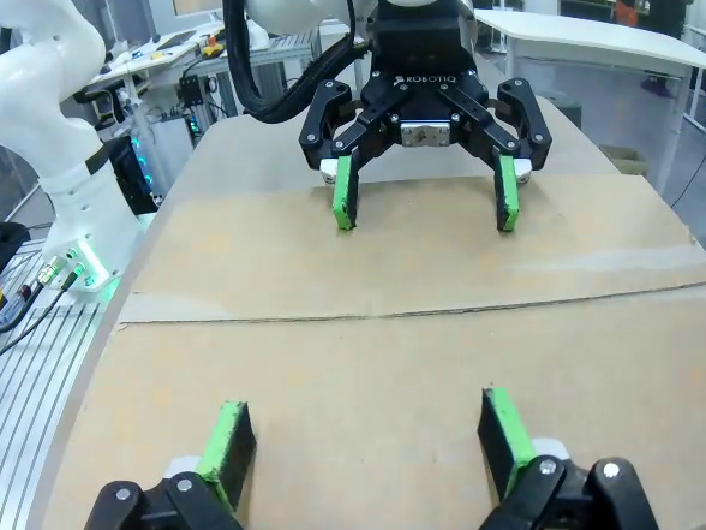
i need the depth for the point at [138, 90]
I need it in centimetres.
Roughly 183.1 centimetres
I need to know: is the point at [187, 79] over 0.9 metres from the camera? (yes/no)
Yes
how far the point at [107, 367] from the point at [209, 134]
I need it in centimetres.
Roughly 57.3 centimetres
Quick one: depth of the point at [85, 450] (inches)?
Roughly 5.7 inches
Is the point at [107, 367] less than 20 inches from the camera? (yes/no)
Yes
